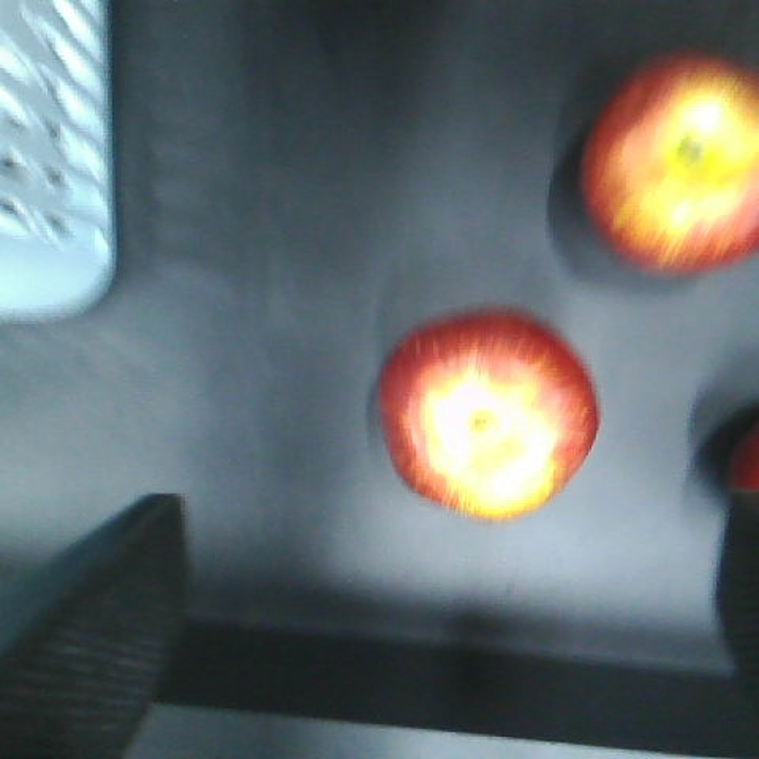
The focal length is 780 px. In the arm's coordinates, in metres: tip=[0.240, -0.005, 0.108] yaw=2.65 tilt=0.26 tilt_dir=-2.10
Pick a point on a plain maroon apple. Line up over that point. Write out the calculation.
Plain maroon apple: pixel (489, 407)
Going straight down, the gripper lands at: (442, 410)
Error right in the image ≈ 0.015 m
Error up in the image ≈ 0.002 m
Image right, in the arm's axes = (cos(yaw), sin(yaw)) = (cos(2.65), sin(2.65)) = (-0.882, 0.472)
Image up, in the arm's axes = (-sin(yaw), cos(yaw)) = (-0.472, -0.882)
Move = error right × image right + error up × image up = 0.015 × (-0.882, 0.472) + 0.002 × (-0.472, -0.882) = (-0.014, 0.005) m
Target = tip + move = (0.240, -0.005) + (-0.014, 0.005) = (0.226, 0.000) m
Length of the move = √((-0.014)² + 0.005²) = 0.015 m
Already lined up (within 0.02 m)? 0.015 < 0.02, so yes
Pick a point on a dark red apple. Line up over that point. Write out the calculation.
Dark red apple: pixel (693, 158)
Going straight down, the gripper lands at: (442, 410)
Error right in the image ≈ 0.080 m
Error up in the image ≈ 0.083 m
Image right, in the arm's axes = (cos(yaw), sin(yaw)) = (cos(2.65), sin(2.65)) = (-0.882, 0.472)
Image up, in the arm's axes = (-sin(yaw), cos(yaw)) = (-0.472, -0.882)
Move = error right × image right + error up × image up = 0.080 × (-0.882, 0.472) + 0.083 × (-0.472, -0.882) = (-0.110, -0.035) m
Target = tip + move = (0.240, -0.005) + (-0.110, -0.035) = (0.130, -0.040) m
Length of the move = √((-0.110)² + (-0.035)²) = 0.115 m
Already lined up (within 0.02 m)? 0.115 ≥ 0.02, so no
